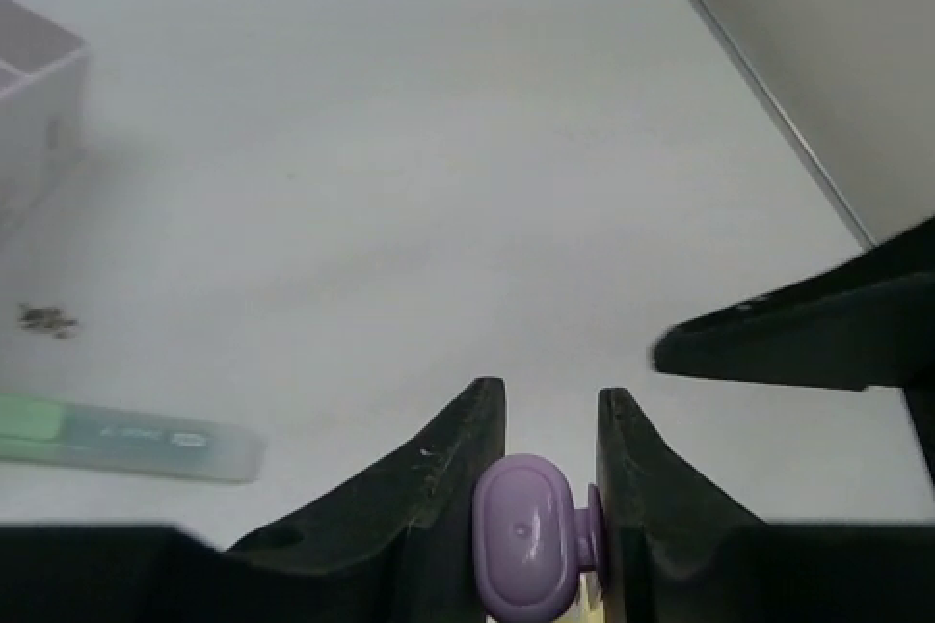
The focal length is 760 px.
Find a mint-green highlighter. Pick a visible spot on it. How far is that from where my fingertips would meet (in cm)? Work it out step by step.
Where the fingertips would meet: pixel (549, 398), depth ≈ 14.9 cm
Mint-green highlighter: pixel (12, 427), depth ≈ 28.3 cm
Forward = object depth - fingertip depth = 28.3 - 14.9 = 13.4 cm
Right of the fingertips ≈ -20.9 cm
Down from the fingertips ≈ 2.7 cm
Distance = √(forward² + right² + down²) = √(13.4² + (-20.9)² + 2.7²) = 25.0 cm
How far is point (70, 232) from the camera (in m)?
0.334
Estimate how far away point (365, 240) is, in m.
0.416
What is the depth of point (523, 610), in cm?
10.5
